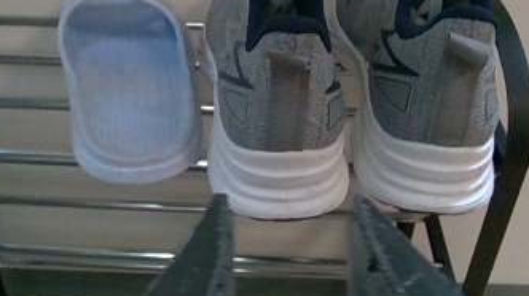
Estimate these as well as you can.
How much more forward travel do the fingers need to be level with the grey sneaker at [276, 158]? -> About 179 millimeters.
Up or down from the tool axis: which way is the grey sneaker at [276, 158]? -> Down.
